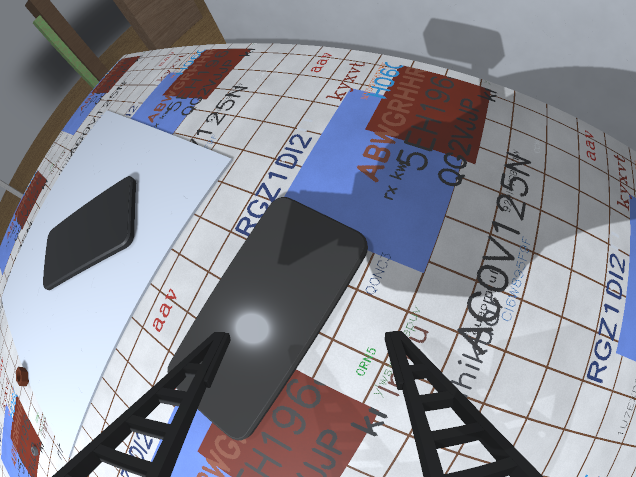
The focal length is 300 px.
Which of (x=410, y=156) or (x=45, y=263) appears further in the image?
(x=45, y=263)

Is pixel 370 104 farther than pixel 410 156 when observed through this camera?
Yes

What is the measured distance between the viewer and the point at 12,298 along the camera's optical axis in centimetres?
23.7

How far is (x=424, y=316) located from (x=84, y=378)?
265mm

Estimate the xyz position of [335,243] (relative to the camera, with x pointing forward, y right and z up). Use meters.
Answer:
(0.167, 0.010, -0.003)

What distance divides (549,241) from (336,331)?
14.3 cm

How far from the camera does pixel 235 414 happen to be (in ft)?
0.47

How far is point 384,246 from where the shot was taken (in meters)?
0.17

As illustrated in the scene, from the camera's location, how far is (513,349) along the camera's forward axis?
131mm

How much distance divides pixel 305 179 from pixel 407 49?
41.5cm

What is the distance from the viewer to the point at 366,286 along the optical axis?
0.535 feet

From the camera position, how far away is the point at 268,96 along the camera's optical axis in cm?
23.8

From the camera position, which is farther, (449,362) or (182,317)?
(182,317)

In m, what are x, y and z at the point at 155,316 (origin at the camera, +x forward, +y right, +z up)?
(0.184, -0.115, -0.055)

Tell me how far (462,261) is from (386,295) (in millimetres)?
48

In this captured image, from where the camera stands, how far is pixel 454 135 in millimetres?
186

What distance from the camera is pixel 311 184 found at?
0.20 m
